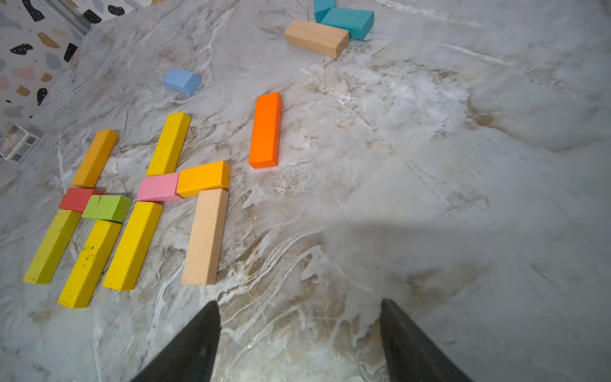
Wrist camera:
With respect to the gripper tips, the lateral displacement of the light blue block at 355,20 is 0.063 meters to the right.
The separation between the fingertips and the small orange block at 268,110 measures 0.209 meters.
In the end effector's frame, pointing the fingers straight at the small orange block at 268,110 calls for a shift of 0.040 meters to the left and 0.053 meters up.
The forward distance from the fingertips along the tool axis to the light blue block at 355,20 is 0.258 meters.
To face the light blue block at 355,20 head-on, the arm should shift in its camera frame up.
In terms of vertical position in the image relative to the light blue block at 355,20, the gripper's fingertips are further down.
